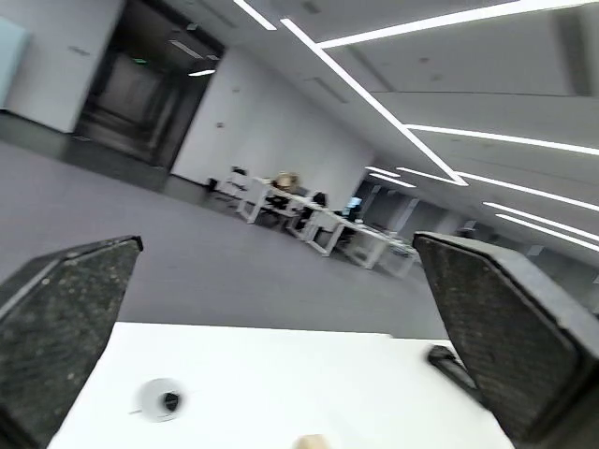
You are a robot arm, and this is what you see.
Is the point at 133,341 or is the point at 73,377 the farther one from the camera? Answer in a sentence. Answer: I'd go with the point at 133,341.
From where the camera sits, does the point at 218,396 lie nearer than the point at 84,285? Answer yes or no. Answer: No.
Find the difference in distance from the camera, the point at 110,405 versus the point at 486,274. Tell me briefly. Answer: Estimated 23.5 centimeters.
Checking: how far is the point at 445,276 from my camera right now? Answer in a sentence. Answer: I'd say 7.6 centimeters.
